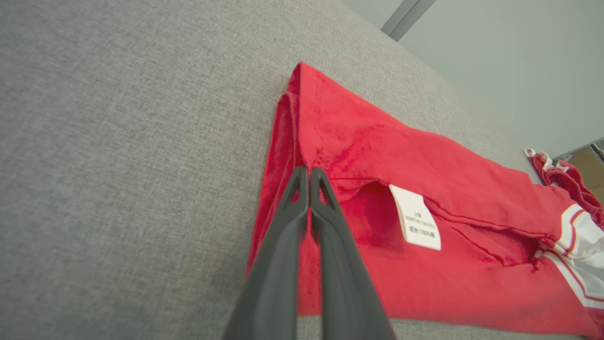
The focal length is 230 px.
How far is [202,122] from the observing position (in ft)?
0.382

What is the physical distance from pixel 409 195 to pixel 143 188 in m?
0.144

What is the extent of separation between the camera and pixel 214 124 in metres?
0.119

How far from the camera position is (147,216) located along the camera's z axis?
91 mm

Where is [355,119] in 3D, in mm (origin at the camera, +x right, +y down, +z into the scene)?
(37, -31, 160)

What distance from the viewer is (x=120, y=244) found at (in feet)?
0.275

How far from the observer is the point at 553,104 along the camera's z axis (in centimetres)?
68.3

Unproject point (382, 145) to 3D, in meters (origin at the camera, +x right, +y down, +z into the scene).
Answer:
(0.055, -0.013, 0.156)

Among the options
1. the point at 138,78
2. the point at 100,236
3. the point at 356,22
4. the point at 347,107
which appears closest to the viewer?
the point at 100,236

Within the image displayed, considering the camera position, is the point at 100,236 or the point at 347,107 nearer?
the point at 100,236

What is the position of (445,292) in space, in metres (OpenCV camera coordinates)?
(0.087, 0.078, 0.137)

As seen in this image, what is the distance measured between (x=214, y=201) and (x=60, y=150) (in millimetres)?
61

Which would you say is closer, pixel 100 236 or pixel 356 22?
pixel 100 236

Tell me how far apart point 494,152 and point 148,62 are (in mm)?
376

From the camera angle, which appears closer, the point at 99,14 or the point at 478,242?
the point at 99,14

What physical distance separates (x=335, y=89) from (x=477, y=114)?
0.960 feet

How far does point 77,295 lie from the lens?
0.241ft

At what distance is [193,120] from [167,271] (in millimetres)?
69

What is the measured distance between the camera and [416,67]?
11.79 inches

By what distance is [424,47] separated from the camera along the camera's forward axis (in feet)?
2.004

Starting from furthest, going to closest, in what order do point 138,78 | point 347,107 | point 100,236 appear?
point 347,107 > point 138,78 > point 100,236

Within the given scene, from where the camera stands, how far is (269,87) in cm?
14.8

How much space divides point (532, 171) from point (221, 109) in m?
0.461
